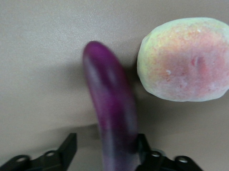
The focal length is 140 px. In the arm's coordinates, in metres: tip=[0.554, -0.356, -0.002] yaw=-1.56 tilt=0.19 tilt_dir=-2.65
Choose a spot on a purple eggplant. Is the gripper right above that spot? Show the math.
Purple eggplant: at (111, 117)
Going straight down, the gripper lands at: (106, 139)
Offset right in the picture ~ 0.004 m
Offset up in the picture ~ 0.046 m
Picture right, in the arm's axes = (cos(yaw), sin(yaw)) = (cos(-1.56), sin(-1.56)) = (0.011, -1.000)
Picture up, in the arm's axes = (-sin(yaw), cos(yaw)) = (1.000, 0.011)
Move = offset right * picture right + offset up * picture up = 0.004 * (0.011, -1.000) + 0.046 * (1.000, 0.011) = (0.046, -0.003) m
Goal = tip + move = (0.554, -0.356) + (0.046, -0.003) = (0.600, -0.359) m
Distance to move = sqrt(0.046**2 + (-0.003)**2) = 0.046 m
Lined up (within 0.02 m)? 0.046 >= 0.02, so no
